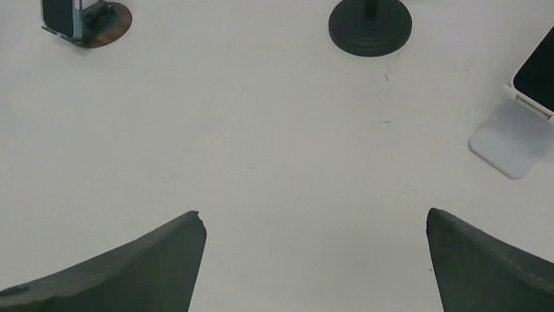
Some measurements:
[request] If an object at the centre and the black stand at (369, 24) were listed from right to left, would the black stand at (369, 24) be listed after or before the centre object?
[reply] before
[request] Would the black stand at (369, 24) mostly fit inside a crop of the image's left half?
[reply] no
